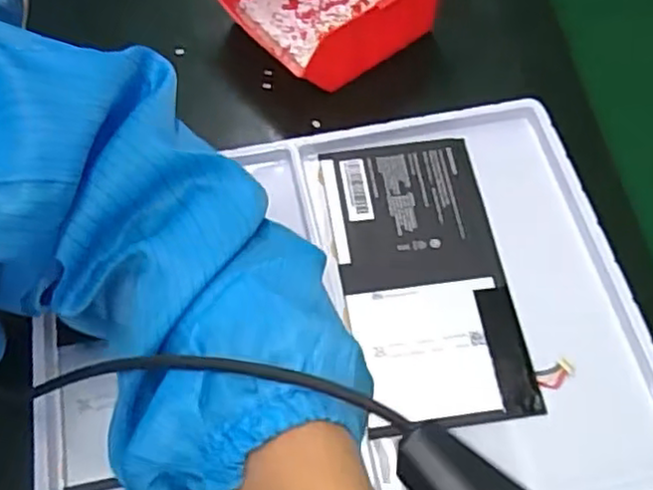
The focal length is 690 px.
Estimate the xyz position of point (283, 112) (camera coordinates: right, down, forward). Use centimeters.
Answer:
(-3.1, -9.5, 49.2)

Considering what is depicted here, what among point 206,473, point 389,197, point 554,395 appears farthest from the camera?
point 389,197

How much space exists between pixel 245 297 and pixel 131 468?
0.075m

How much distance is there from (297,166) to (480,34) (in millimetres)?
181

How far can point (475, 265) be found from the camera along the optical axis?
0.392 meters

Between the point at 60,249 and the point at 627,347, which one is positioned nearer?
the point at 60,249

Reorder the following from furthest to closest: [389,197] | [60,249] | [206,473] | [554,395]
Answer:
1. [389,197]
2. [554,395]
3. [60,249]
4. [206,473]

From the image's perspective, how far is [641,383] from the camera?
0.361 metres

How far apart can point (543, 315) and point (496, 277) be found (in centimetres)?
3.2

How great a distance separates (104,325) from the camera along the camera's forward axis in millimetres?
351

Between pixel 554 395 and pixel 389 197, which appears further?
pixel 389 197

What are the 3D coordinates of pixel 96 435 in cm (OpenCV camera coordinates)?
(-11.8, 9.8, 34.8)

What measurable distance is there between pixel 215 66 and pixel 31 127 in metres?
0.277

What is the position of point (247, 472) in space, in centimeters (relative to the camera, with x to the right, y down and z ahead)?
(-2.7, 7.9, 23.8)

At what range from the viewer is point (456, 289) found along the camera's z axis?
387 millimetres

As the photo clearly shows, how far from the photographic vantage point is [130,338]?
11.80 inches

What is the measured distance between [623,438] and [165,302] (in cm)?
23.6

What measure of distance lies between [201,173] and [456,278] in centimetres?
16.2

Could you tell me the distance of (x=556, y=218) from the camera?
0.403 meters

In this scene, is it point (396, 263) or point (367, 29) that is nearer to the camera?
point (396, 263)

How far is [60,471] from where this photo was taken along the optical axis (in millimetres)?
339

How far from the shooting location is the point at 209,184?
0.305 m

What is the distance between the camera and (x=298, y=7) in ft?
1.668
